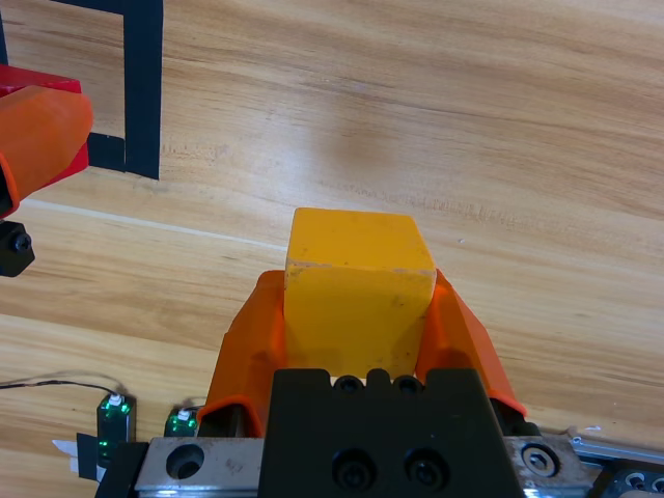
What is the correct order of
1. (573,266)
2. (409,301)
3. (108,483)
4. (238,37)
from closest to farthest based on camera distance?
(108,483), (409,301), (238,37), (573,266)

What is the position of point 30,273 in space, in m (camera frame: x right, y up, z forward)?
(-0.202, -0.011, 0.270)

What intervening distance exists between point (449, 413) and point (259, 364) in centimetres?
4.7

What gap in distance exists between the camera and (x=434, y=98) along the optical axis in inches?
8.55

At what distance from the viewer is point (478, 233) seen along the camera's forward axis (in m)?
0.250

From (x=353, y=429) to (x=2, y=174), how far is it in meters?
0.128

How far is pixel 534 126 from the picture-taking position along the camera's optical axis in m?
0.222

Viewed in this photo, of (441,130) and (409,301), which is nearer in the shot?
(409,301)

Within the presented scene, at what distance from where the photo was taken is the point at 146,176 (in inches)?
9.46

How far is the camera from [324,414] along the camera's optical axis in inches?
2.86

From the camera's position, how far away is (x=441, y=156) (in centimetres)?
23.0

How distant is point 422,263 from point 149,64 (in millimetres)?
188

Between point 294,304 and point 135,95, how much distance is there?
175 millimetres

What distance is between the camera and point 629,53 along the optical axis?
0.205 meters

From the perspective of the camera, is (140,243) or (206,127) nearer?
(206,127)

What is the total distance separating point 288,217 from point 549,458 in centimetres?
19.6

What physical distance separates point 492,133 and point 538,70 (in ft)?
0.123

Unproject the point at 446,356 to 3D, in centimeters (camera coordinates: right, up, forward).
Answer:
(2.9, -2.5, 10.3)

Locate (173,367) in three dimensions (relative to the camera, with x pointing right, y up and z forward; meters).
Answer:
(-0.118, -0.082, 0.301)

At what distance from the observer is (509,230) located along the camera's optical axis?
0.248 meters

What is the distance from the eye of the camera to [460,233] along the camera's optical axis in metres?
0.250

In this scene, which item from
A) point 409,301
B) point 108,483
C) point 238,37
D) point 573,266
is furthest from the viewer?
point 573,266

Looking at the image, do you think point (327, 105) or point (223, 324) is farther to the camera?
point (223, 324)
